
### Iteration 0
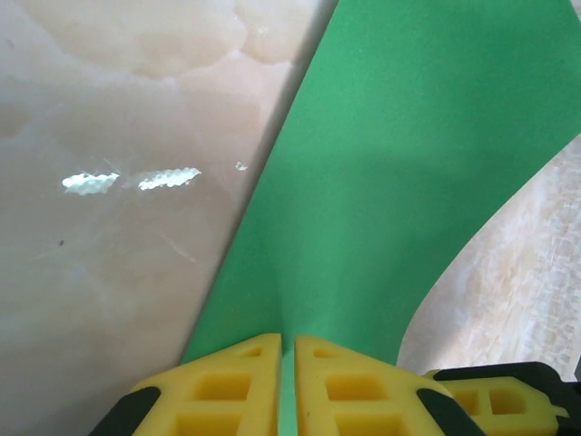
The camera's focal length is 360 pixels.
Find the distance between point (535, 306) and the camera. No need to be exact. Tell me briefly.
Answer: 28 centimeters from the camera.
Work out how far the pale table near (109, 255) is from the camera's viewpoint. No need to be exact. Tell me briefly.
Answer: Depth: 6 centimeters.

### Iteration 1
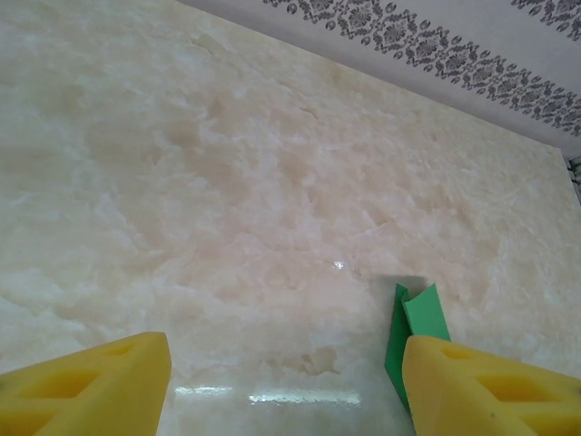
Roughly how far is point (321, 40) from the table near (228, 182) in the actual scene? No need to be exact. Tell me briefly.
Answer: Approximately 28 centimeters.

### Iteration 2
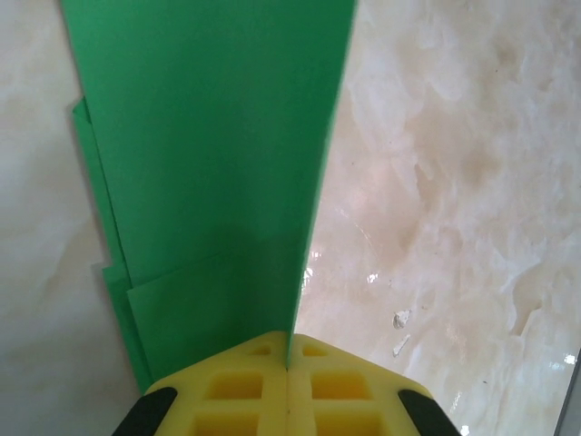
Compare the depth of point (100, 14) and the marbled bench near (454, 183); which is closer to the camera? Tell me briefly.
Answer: point (100, 14)
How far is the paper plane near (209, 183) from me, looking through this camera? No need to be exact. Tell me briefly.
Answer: Around 10 centimeters.
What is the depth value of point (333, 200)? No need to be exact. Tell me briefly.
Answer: Looks like 12 centimeters.
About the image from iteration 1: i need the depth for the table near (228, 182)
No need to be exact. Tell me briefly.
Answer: Roughly 39 centimeters.
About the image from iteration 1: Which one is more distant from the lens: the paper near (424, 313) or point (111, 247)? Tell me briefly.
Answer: The paper near (424, 313) is further away.
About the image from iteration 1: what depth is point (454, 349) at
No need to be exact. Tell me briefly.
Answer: It's about 8 centimeters away.
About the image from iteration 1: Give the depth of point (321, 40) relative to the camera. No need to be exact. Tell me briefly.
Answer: The camera is 52 centimeters from point (321, 40).
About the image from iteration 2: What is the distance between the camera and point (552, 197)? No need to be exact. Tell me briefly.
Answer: Around 21 centimeters.
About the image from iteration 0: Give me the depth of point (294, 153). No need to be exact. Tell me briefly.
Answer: I'd say 9 centimeters.
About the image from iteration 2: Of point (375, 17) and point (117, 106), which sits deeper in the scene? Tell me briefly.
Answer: Point (375, 17) is deeper.
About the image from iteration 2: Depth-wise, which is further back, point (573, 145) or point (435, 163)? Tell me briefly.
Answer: The more distant is point (573, 145).
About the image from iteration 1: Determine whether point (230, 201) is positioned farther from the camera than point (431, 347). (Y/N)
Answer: Y
